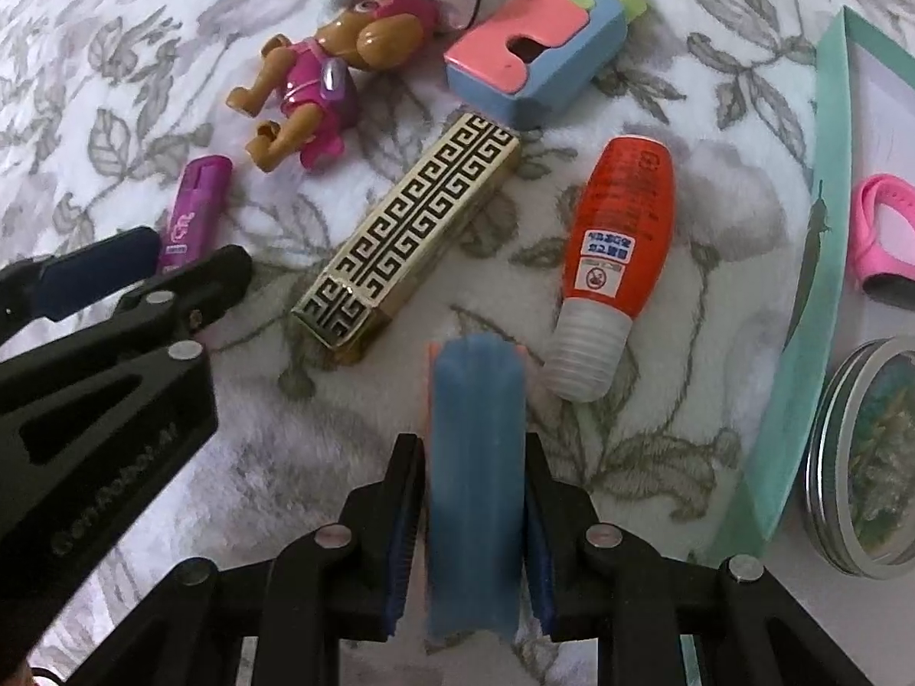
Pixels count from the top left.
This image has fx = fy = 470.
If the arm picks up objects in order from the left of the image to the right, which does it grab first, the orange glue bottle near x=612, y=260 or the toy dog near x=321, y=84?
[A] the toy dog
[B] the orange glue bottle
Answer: A
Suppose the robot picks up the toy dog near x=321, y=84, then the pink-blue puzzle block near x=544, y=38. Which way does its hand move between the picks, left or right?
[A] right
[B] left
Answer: A
